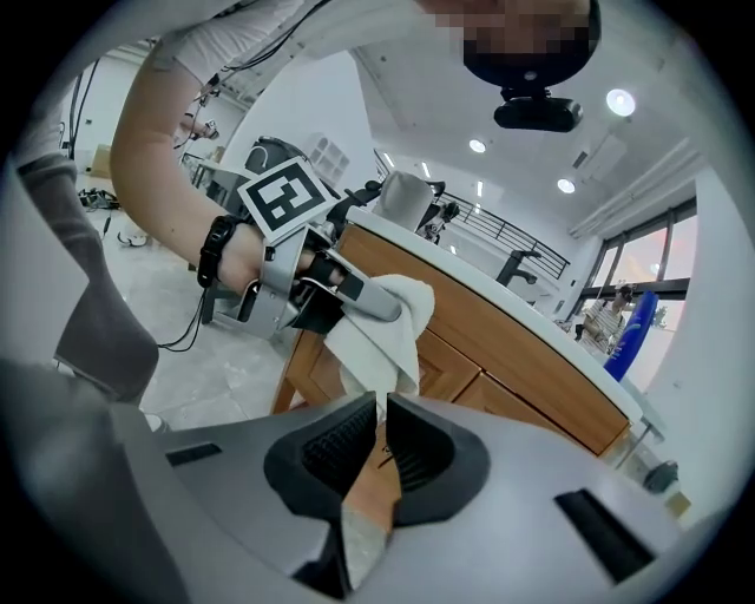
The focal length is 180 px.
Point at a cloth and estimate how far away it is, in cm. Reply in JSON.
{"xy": [375, 350], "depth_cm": 18.5}
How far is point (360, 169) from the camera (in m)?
4.199
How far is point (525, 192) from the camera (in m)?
4.875
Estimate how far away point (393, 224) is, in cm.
26.4
